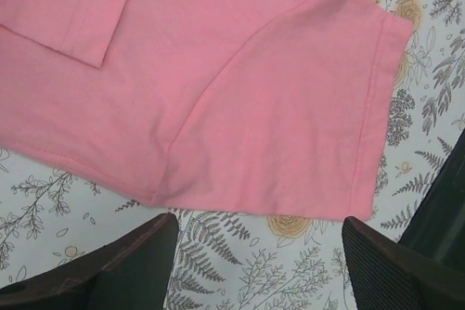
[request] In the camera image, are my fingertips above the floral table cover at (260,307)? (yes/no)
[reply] Yes
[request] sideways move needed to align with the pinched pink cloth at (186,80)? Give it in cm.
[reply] 4.9 cm to the left
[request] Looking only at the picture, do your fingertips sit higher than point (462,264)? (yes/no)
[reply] Yes
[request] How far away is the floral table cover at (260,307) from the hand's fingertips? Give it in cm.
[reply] 17.3 cm
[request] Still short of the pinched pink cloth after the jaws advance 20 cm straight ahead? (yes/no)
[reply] No
